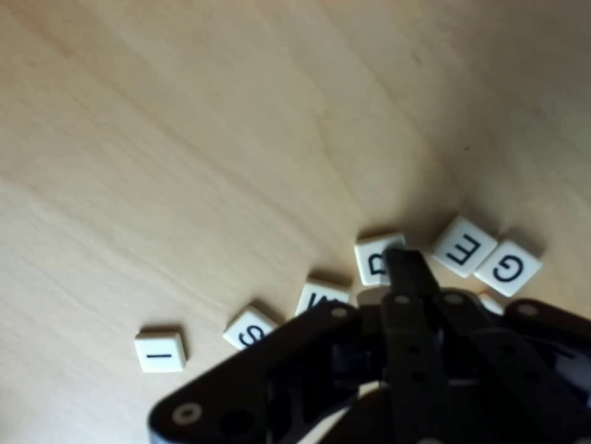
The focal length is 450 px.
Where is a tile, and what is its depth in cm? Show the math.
Location: (510, 267)
Endpoints: (492, 287), (524, 250)
Apparent size = √((524 − 492)² + (287 − 250)²) = 49 px
Actual size ≈ 1.8 cm
Distance from the camera = focal length × actual size ÷ apparent size = 450 × 1.8 ÷ 49 = 16.5 cm
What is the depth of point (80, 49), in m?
0.145
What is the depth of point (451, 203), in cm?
16.3
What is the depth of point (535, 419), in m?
0.077
